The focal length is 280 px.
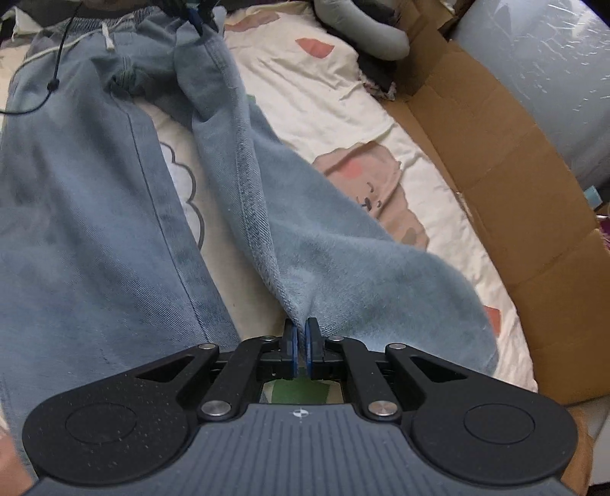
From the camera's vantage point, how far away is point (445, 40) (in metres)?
0.411

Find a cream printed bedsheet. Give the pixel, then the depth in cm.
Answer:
[305, 88], 39.3 cm

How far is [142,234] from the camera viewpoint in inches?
7.88

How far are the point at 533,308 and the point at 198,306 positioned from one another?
0.432 m

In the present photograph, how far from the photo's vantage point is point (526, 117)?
1.005 ft

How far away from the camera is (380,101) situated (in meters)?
0.515

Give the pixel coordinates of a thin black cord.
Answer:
(57,72)

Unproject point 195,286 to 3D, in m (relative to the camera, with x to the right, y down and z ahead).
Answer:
(-0.079, 0.019, 0.197)

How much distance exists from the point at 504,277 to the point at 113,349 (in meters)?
0.498

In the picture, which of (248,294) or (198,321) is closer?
(198,321)

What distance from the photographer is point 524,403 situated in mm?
44

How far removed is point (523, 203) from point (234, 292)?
1.386ft

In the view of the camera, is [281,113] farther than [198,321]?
Yes

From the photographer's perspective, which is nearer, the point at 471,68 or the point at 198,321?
the point at 198,321

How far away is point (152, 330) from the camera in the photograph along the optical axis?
0.174 metres

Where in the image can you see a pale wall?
(552, 76)

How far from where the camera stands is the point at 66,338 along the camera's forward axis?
15.1cm

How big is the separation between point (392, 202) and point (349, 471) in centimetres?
33.7

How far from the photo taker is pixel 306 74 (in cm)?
41.3

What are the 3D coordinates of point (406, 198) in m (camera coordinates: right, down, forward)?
(0.136, -0.082, 0.353)
